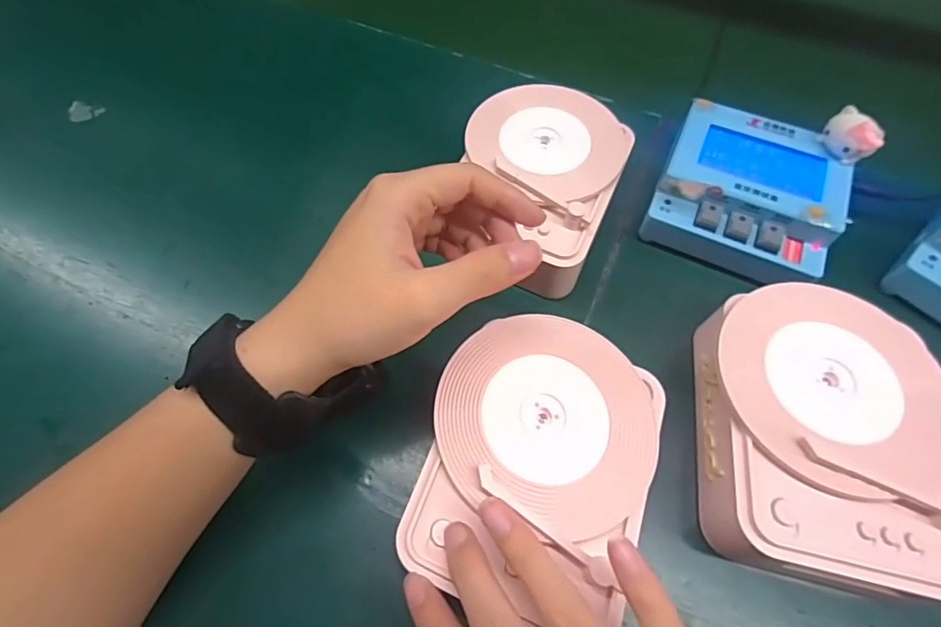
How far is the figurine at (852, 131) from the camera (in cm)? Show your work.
Endpoints: (831, 155), (873, 118)
Real size ≈ 3.4 cm
Apparent size = √((873 − 831)² + (155 − 118)²) = 56 px
Focal length ≈ 510 px
Depth = focal length × real size / apparent size = 510 × 3.4 / 56 = 31.0 cm
